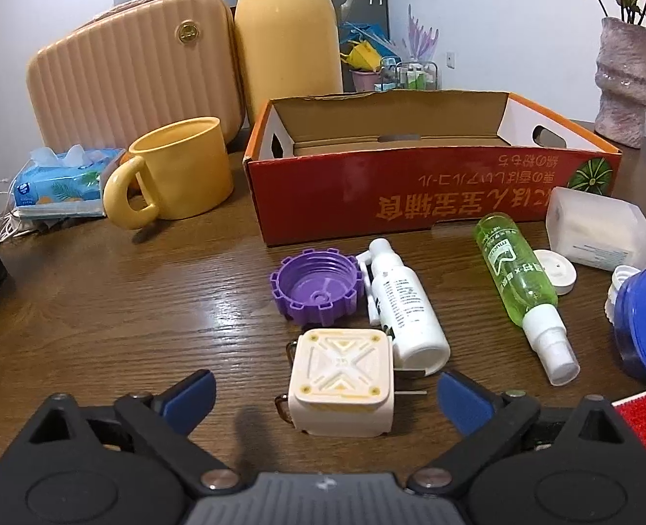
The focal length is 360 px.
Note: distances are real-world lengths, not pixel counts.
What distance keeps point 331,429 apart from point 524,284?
12.9cm

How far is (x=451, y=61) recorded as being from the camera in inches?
63.30

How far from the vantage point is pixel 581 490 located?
4.3 cm

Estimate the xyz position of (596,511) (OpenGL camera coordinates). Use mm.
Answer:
(46, -41, -37)

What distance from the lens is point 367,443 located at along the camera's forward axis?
148 millimetres

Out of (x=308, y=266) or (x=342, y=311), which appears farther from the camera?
(x=308, y=266)

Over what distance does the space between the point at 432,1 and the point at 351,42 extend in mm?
861

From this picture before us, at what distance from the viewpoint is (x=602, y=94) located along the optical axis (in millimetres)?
483

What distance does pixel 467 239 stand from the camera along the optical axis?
10.43 inches

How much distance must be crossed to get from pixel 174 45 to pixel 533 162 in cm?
41.4

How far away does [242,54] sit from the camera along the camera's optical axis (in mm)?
411

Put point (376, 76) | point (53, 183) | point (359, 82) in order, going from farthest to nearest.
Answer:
point (359, 82) → point (376, 76) → point (53, 183)

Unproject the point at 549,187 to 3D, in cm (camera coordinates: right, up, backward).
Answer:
(18.7, 6.5, -25.6)

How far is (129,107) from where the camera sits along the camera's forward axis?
1.315 ft

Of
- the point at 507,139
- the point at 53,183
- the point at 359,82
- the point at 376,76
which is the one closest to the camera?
the point at 53,183

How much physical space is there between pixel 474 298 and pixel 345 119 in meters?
0.306

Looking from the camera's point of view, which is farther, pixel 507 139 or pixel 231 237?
pixel 507 139

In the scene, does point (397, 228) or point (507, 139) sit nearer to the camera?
point (397, 228)

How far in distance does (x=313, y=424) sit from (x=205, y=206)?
25.1cm

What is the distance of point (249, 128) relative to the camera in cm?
50.4

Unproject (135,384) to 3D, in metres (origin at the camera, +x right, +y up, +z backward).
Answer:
(-0.110, -0.069, -0.183)

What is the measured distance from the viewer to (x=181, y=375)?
0.612ft

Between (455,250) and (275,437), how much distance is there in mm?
180
